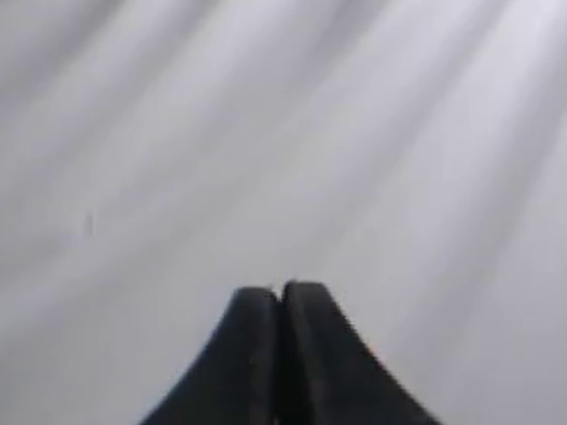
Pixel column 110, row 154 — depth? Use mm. About 895 millimeters.
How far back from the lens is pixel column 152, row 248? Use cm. Roughly 88.1 centimeters from the viewpoint.
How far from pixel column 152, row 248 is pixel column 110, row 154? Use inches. 4.4 inches or so.
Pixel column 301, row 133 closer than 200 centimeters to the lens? Yep
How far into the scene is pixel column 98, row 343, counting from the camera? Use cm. That's 87.7 centimeters.
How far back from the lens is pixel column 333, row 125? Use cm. Looks like 87.1 centimeters.
